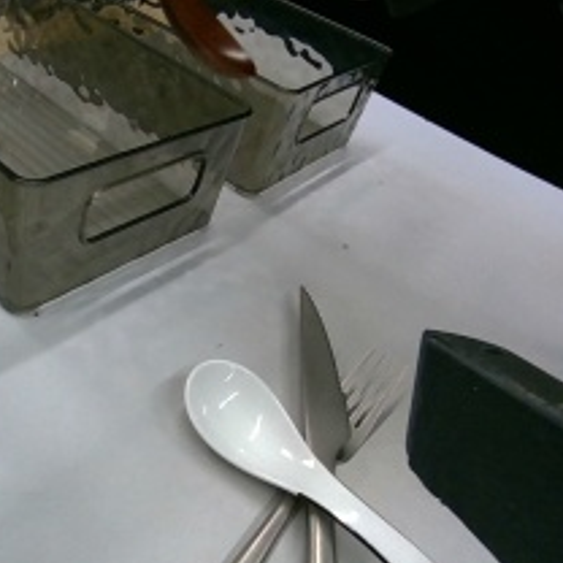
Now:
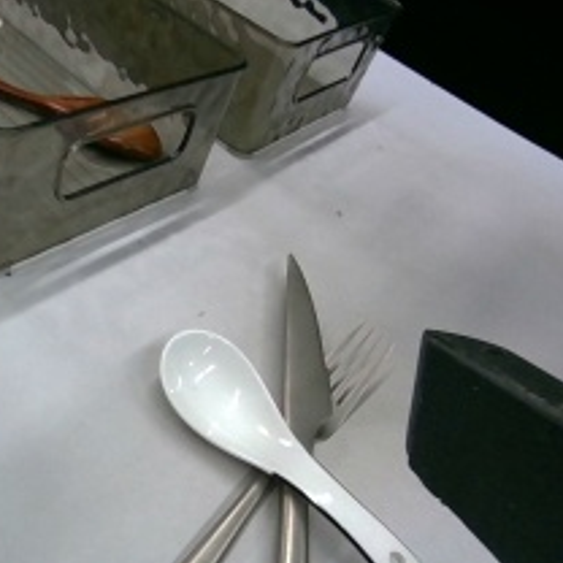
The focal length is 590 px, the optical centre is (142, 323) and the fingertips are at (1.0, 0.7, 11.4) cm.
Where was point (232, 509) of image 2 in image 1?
[261, 529]
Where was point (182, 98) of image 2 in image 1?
[193, 145]
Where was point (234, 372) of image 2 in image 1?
[255, 398]
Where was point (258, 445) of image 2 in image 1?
[282, 467]
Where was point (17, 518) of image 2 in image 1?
[54, 542]
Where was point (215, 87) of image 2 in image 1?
[223, 134]
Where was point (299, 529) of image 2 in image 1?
[326, 547]
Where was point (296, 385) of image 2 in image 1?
[314, 409]
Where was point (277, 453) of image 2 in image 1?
[301, 474]
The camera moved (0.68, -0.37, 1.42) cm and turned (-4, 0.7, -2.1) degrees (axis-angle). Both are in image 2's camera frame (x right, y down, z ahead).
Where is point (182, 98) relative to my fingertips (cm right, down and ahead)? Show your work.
In image 1: (193, 145)
Lens distortion: small
Corrected for the turn = (193, 145) rotated by (4, -0.7, 2.1) degrees = (194, 101)
Disparity in x = 194 - 182 = 12 px
Pixels from centre = 194 - 142 = 52 px
Depth = (focal length * move right - pixels from centre * move ahead) / disparity = (590 * 0.68 - 52 * 1.42) / 12 = (401.2 - 73.84) / 12 = 327.36 / 12 = 27.3 cm
Right of the camera = (x - centre x) * depth / focal length = (182 - 142) * 27.3 / 590 = 1.9 cm
Down from the camera = (y - centre y) * depth / focal length = (98 - 323) * 27.3 / 590 = -10.4 cm
Offset = (right, down, depth) - fingertips = (1.9, -10.4, 27.3) - (1.0, 0.7, 11.4) = (0.9, -11.1, 15.9) cm
Is that point where the fingertips would close? no
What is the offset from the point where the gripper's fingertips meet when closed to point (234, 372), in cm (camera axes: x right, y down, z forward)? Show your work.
In image 1: (255, 398)
Lens distortion: small, but the parallax is too slight for a reliable depth
Depth ~ 24.8 cm
Right of the camera = (x - centre x) * depth / focal length = (234 - 142) * 24.8 / 590 = 3.9 cm
Down from the camera = (y - centre y) * depth / focal length = (372 - 323) * 24.8 / 590 = 2.1 cm
Offset = (right, down, depth) - fingertips = (3.9, 2.1, 24.8) - (1.0, 0.7, 11.4) = (2.9, 1.4, 13.4) cm
Is that point where the fingertips would close? no
